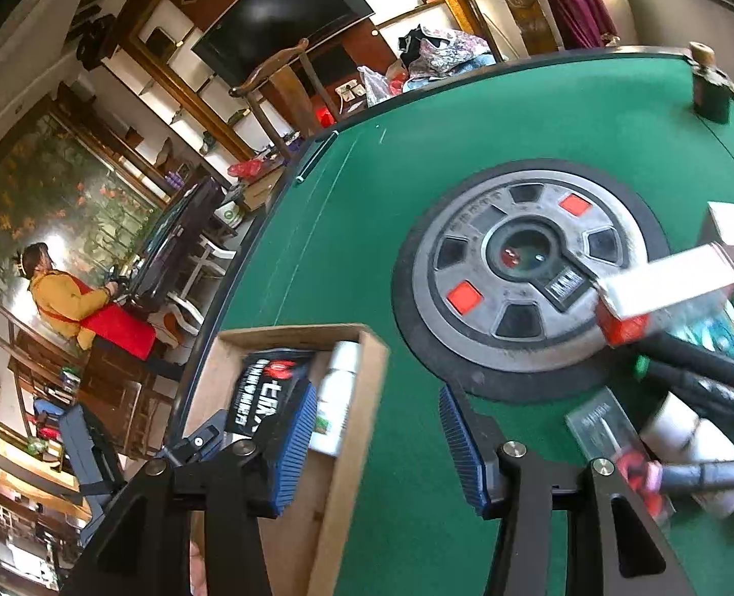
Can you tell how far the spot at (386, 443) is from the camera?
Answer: 20.3 centimetres
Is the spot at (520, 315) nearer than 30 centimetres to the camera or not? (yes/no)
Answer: yes
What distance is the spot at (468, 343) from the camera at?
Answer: 20.9 centimetres
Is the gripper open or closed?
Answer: The gripper is open, with a wide gap between its two fingers.
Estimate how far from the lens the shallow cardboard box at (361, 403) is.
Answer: 20.5 centimetres
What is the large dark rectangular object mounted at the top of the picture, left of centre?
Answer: It is a flat-screen television.
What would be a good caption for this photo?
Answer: A robot gripper reaches over a green game table scattered with small items, while a person in yellow and red sits in the background.
